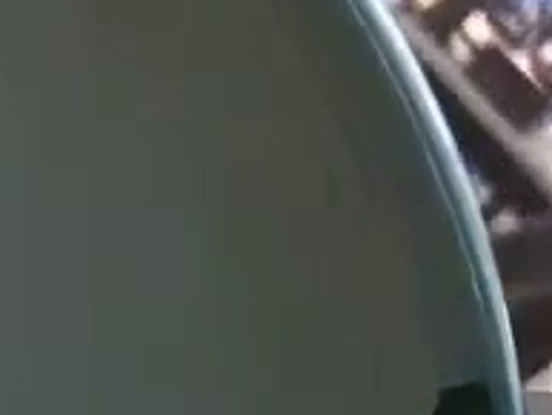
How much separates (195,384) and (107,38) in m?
0.051

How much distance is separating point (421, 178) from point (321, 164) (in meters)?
0.020

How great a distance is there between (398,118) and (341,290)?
0.101 ft

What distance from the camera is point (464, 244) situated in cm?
9.6

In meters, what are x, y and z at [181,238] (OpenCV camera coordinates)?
(-0.013, 0.005, 0.133)

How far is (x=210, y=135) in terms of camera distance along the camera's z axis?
0.124 metres

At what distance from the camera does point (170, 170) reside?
130 mm

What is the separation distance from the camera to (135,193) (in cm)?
13.4

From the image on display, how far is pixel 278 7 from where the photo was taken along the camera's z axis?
0.365 feet

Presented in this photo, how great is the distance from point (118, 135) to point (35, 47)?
16mm

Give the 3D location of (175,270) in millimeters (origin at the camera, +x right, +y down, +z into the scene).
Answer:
(-14, 9, 135)

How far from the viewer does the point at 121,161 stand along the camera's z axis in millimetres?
132

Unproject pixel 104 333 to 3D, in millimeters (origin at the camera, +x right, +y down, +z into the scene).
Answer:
(-25, 19, 144)

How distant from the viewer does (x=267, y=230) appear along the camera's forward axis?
12.5 centimetres

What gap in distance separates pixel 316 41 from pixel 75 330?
0.206 feet

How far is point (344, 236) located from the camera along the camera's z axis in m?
0.118

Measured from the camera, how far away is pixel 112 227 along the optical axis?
13.7 cm
